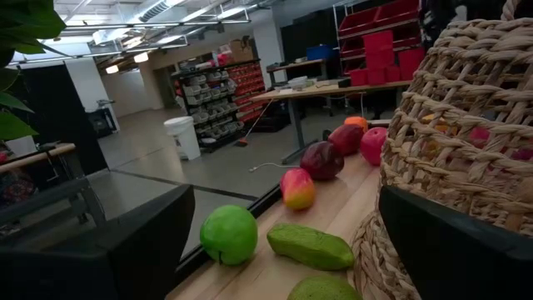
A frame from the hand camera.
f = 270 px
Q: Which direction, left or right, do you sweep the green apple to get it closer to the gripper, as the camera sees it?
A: right
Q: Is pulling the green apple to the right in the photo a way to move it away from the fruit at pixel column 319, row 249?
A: no
